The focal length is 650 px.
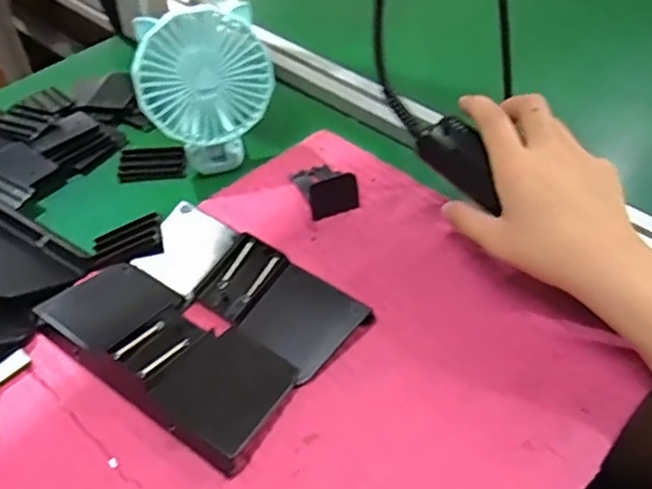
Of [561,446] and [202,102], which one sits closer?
[561,446]

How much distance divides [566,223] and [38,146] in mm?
423

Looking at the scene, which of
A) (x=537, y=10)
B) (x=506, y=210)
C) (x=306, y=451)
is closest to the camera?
(x=306, y=451)

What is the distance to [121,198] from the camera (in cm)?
51.9

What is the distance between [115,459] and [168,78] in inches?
10.48

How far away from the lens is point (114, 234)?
18.97 inches

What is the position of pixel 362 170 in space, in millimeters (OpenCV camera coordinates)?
(30, -60, 525)

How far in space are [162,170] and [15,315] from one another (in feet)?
0.563

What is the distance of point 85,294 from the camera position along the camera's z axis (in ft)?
1.383

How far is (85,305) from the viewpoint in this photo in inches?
16.22

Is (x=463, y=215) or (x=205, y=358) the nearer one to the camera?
(x=205, y=358)

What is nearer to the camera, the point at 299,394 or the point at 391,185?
the point at 299,394

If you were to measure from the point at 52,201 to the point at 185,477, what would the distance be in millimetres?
267

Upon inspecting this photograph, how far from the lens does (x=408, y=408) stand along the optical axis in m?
0.385

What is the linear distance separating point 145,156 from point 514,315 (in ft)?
1.063

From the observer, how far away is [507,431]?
37.1 cm

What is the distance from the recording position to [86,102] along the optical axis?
589 millimetres

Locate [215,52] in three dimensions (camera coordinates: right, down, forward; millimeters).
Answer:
(-82, -142, 478)

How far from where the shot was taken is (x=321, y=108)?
61.6 cm

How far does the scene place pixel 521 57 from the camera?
132.3cm

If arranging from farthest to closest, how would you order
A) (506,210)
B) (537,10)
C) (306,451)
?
(537,10) → (506,210) → (306,451)

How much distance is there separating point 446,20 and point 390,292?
1.165 m

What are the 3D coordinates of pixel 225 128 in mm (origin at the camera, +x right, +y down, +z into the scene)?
(-78, -90, 504)
